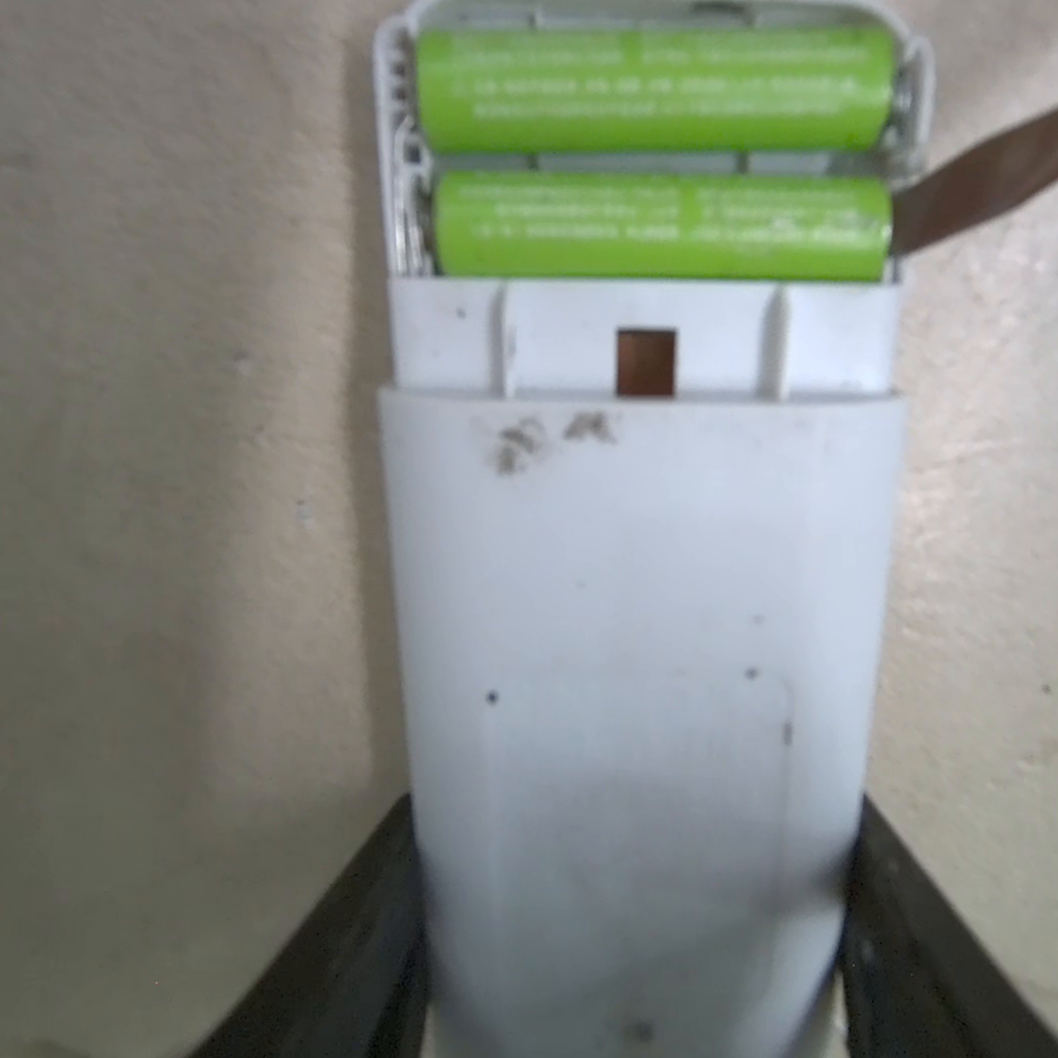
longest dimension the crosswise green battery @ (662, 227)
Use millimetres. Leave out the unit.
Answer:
40
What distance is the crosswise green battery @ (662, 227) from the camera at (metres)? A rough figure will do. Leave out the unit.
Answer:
0.06
